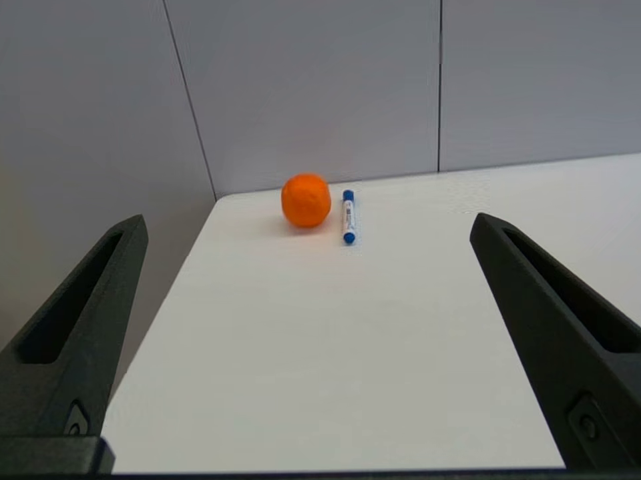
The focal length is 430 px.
Is the small dimpled bright-orange fruit more than 1 in wide, edge to edge?
1. No
2. Yes
2.
How far away does the small dimpled bright-orange fruit sit from the point where this was shot?
1. 16.0 in
2. 24.1 in
3. 36.2 in
2.
